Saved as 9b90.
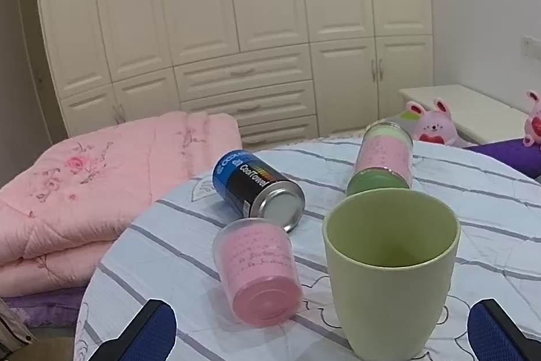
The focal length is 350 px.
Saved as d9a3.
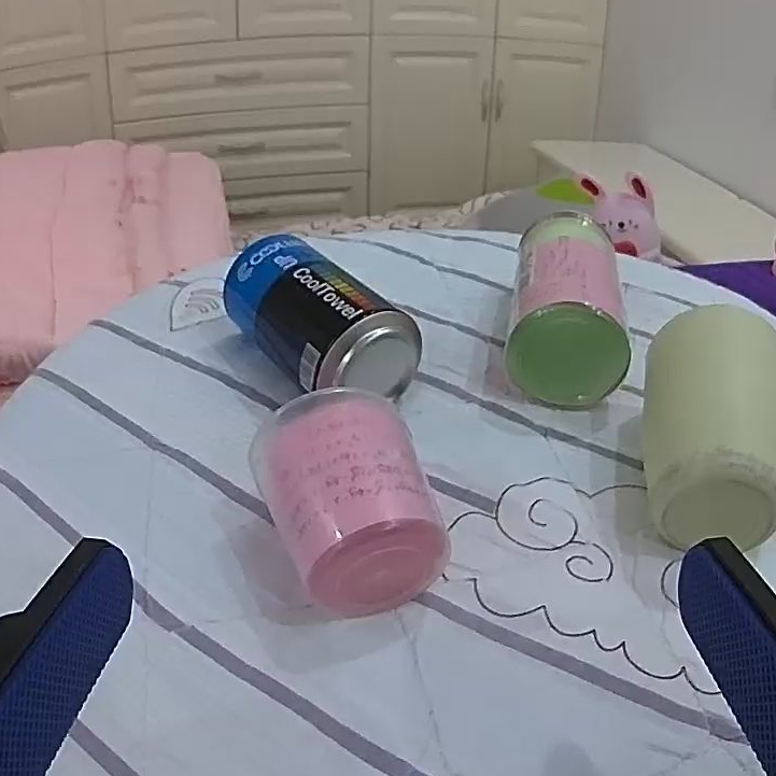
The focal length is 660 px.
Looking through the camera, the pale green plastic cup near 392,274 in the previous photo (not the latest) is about 17 centimetres away.
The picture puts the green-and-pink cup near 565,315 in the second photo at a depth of 33 centimetres.
